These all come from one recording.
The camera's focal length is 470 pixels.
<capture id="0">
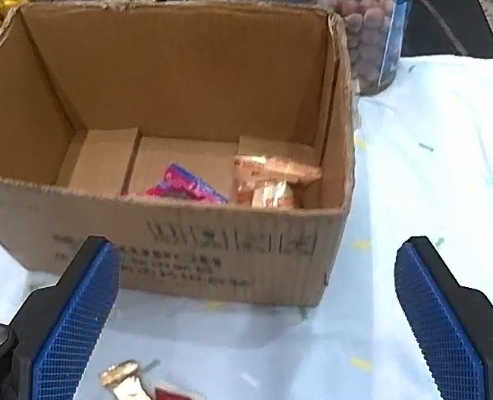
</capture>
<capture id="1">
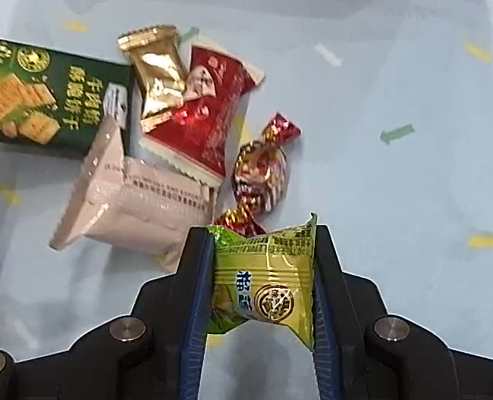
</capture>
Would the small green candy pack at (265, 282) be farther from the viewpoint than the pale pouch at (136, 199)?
No
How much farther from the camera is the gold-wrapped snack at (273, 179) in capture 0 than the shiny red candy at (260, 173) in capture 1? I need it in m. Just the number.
0.157
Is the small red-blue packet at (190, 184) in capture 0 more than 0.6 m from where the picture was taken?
No
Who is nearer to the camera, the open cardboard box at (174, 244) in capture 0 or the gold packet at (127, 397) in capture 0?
open cardboard box
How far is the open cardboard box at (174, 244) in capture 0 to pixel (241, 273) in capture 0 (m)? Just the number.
0.048
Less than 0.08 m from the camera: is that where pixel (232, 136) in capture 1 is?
No
